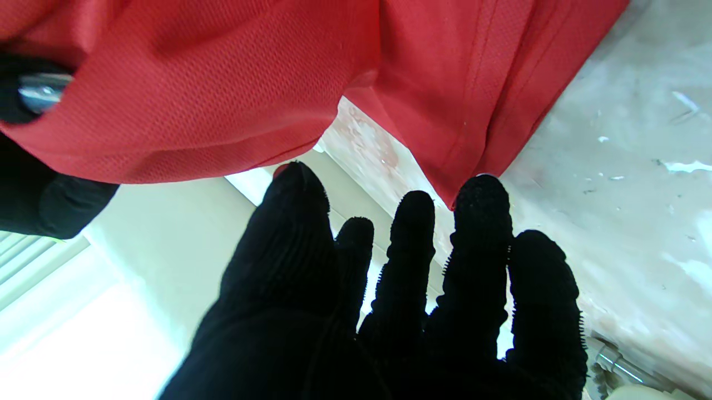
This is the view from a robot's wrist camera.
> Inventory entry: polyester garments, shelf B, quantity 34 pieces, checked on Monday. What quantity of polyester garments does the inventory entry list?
34 pieces
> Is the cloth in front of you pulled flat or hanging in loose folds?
The cloth is hanging in loose folds.
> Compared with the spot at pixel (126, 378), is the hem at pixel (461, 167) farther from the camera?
no
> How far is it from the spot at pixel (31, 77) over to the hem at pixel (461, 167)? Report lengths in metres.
0.200 metres
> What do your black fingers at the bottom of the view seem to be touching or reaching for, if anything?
The edge of the red fabric
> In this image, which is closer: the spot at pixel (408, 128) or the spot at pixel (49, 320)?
the spot at pixel (408, 128)
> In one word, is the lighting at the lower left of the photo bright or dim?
Bright
